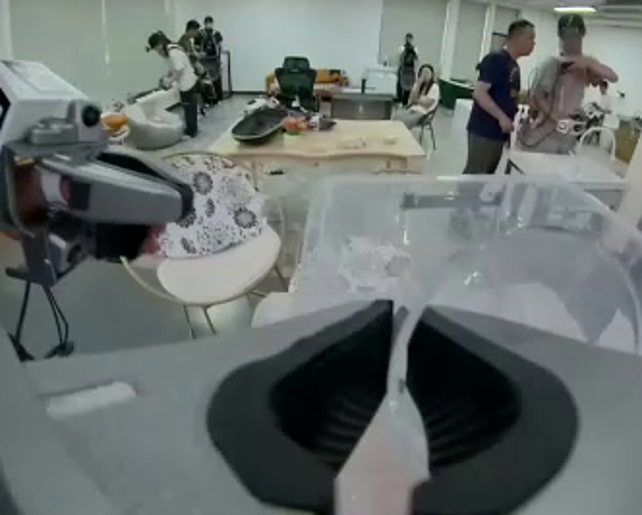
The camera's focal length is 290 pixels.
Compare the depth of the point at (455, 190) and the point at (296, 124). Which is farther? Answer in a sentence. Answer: Of the point at (455, 190) and the point at (296, 124), the one farther from the camera is the point at (296, 124).
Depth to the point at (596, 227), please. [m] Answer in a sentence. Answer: The camera sees the point at (596, 227) at a depth of 0.32 meters.
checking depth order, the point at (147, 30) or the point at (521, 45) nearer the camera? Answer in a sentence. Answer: In this photo, of the point at (147, 30) and the point at (521, 45), the one closer to the camera is the point at (521, 45).
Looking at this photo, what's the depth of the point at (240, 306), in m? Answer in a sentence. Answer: The distance between the camera and the point at (240, 306) comes out to 1.49 meters.
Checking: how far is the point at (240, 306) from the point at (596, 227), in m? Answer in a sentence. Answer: The distance from the point at (240, 306) to the point at (596, 227) is 1.44 meters.
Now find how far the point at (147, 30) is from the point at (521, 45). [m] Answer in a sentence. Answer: The 3D distance between the point at (521, 45) and the point at (147, 30) comes to 5.77 meters.
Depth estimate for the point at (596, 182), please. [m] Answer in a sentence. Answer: In camera coordinates, the point at (596, 182) has a depth of 1.18 meters.
